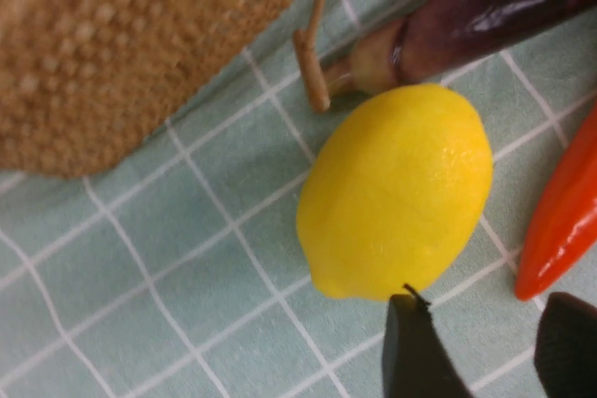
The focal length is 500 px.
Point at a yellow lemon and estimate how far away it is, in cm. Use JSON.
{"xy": [394, 193], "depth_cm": 16.1}
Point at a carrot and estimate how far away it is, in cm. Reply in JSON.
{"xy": [585, 182], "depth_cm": 19.6}
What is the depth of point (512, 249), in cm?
21.2
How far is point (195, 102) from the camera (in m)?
0.226
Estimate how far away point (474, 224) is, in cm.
17.3
